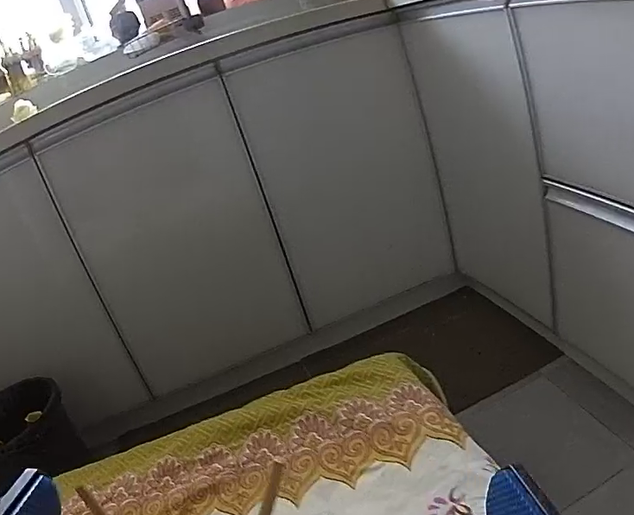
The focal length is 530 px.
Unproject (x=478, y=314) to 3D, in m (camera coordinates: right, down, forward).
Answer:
(0.399, 0.133, 1.265)

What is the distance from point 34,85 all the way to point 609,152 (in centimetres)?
144.8

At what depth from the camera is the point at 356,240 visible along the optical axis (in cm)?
120.1

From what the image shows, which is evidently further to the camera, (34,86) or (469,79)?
(34,86)

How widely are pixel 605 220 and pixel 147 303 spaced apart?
0.89 metres

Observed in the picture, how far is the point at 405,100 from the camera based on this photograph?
3.711ft

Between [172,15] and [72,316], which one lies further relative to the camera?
[172,15]

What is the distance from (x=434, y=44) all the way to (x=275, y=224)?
50.0 cm

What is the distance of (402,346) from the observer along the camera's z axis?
1240 millimetres

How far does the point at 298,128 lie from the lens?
107.9cm

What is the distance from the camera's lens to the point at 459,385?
1.06 meters

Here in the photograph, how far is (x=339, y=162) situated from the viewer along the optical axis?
112.9 cm

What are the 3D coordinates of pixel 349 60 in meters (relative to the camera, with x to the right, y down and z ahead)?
(0.072, -0.413, 1.067)

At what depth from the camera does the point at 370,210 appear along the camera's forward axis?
1188mm

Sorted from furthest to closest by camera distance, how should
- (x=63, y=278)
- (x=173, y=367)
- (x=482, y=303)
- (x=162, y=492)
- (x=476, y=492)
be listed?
(x=482, y=303), (x=173, y=367), (x=63, y=278), (x=162, y=492), (x=476, y=492)

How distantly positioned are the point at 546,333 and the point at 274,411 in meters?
0.68

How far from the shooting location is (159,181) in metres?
1.02

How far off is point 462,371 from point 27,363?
0.95 m

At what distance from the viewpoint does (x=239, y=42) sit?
3.221 feet

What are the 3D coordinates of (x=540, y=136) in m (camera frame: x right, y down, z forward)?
(0.365, -0.205, 0.808)

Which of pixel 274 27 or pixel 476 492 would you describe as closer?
pixel 476 492

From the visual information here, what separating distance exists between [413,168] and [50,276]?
818mm

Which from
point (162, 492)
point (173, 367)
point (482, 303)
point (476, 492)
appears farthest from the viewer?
point (482, 303)
